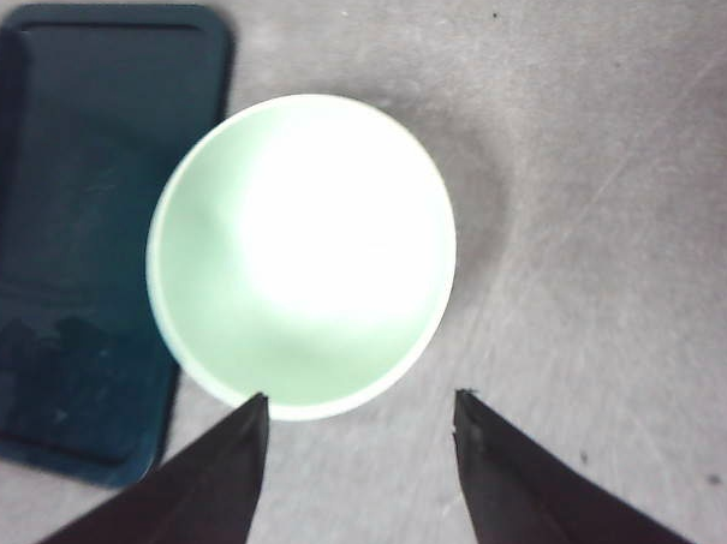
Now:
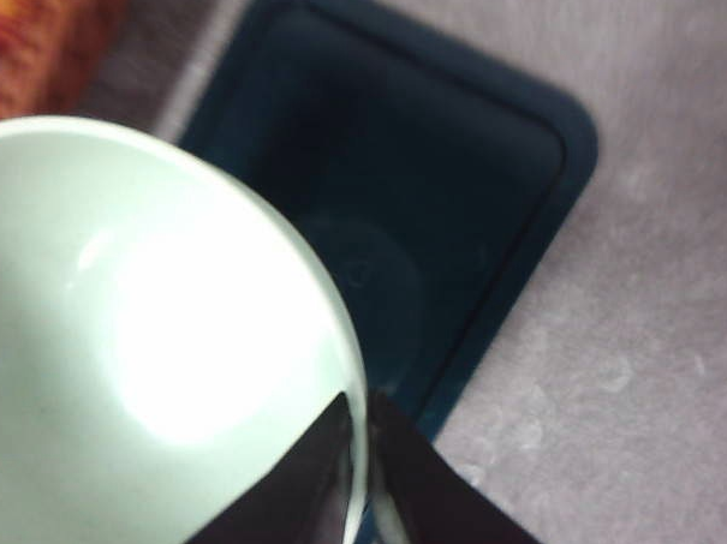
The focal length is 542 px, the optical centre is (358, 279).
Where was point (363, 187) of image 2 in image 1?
[99, 120]
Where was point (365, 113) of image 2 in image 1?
[86, 74]
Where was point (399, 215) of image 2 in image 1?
[126, 127]
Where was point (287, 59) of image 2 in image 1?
[31, 64]
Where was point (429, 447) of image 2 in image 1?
on the gripper
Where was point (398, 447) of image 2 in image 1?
on the gripper
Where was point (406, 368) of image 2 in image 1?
hidden
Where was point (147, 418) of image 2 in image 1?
out of view
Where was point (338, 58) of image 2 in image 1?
[60, 49]
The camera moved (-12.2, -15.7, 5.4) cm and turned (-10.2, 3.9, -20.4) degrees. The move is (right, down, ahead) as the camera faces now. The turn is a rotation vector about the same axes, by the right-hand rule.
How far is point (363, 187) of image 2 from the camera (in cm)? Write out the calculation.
In image 1: (99, 120)
Lens distortion: small
With the camera's turn undone = (99, 120) rotated by (10.2, -3.9, 20.4) degrees = (127, -98)
Disparity in y = -98 - 187 = -285 px
Pixels from centre = -98 - 279 = -377 px
Depth = (focal length · move down - pixels from centre · move ahead) / disparity = (542 · (-15.7) - (-377) · 5.4) / (-285) = (-8509.4 - (-2035.8)) / (-285) = -6473.6 / (-285) = 22.7 cm
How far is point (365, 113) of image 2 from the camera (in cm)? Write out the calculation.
In image 1: (86, 74)
Lens distortion: small
With the camera's turn undone = (86, 74) rotated by (10.2, -3.9, 20.4) degrees = (127, -159)
Disparity in y = -159 - 113 = -272 px
Pixels from centre = -159 - 279 = -438 px
Depth = (focal length · move down - pixels from centre · move ahead) / disparity = (542 · (-15.7) - (-438) · 5.4) / (-272) = (-8509.4 - (-2365.2)) / (-272) = -6144.2 / (-272) = 22.6 cm
